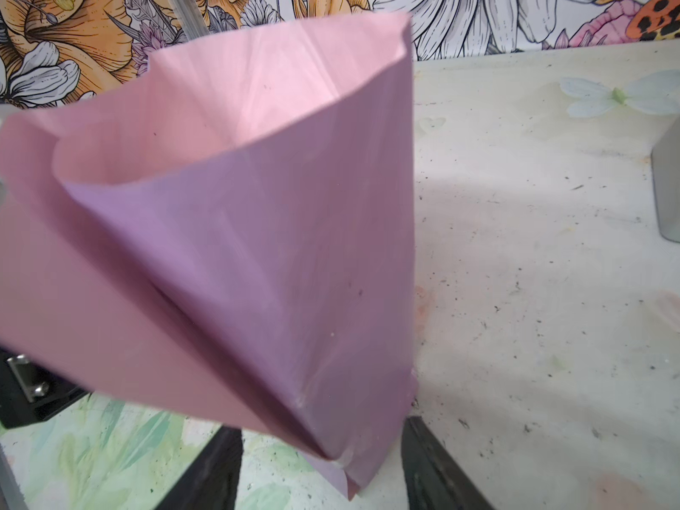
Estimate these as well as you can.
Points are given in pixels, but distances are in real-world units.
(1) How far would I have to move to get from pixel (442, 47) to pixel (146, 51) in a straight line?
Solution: 63.7cm
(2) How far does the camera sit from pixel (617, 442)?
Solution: 16.8cm
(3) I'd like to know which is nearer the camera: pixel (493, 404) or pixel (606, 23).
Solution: pixel (493, 404)
